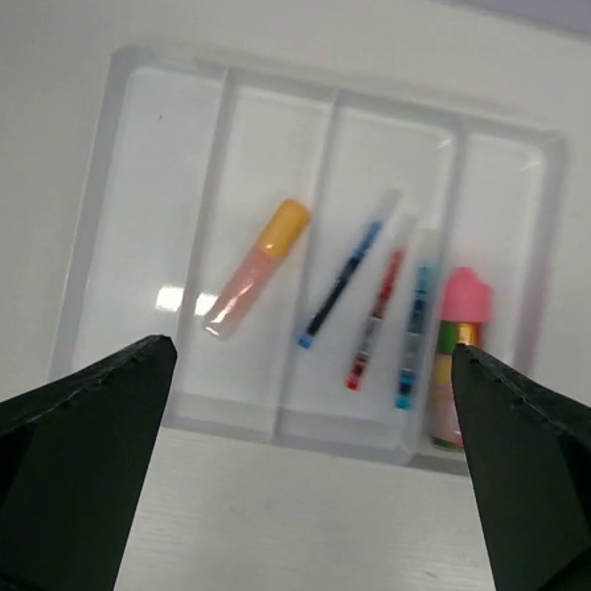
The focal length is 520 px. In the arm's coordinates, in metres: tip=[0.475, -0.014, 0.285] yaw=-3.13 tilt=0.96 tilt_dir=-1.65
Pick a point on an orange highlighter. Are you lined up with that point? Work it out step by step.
Orange highlighter: at (291, 218)
Going straight down, the gripper lands at: (283, 338)
Offset right in the picture ≈ 0.005 m
Offset up in the picture ≈ 0.091 m
Picture right, in the arm's axes = (cos(yaw), sin(yaw)) = (cos(-3.13), sin(-3.13)) = (-1.000, -0.012)
Picture up, in the arm's axes = (-sin(yaw), cos(yaw)) = (0.012, -1.000)
Move = offset right * picture right + offset up * picture up = 0.005 * (-1.000, -0.012) + 0.091 * (0.012, -1.000) = (-0.004, -0.091) m
New position = tip + move = (0.475, -0.014) + (-0.004, -0.091) = (0.471, -0.105) m
Distance to move = sqrt((-0.004)^2 + (-0.091)^2) = 0.091 m
Lined up (within 0.02 m)? 0.091 >= 0.02, so no
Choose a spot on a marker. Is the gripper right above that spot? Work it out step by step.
Marker: at (390, 198)
Going straight down, the gripper lands at: (283, 338)
Offset right in the picture ≈ 0.083 m
Offset up in the picture ≈ 0.110 m
Picture right, in the arm's axes = (cos(yaw), sin(yaw)) = (cos(-3.13), sin(-3.13)) = (-1.000, -0.012)
Picture up, in the arm's axes = (-sin(yaw), cos(yaw)) = (0.012, -1.000)
Move = offset right * picture right + offset up * picture up = 0.083 * (-1.000, -0.012) + 0.110 * (0.012, -1.000) = (-0.082, -0.111) m
New position = tip + move = (0.475, -0.014) + (-0.082, -0.111) = (0.393, -0.125) m
Distance to move = sqrt((-0.082)^2 + (-0.111)^2) = 0.138 m
Lined up (within 0.02 m)? 0.138 >= 0.02, so no
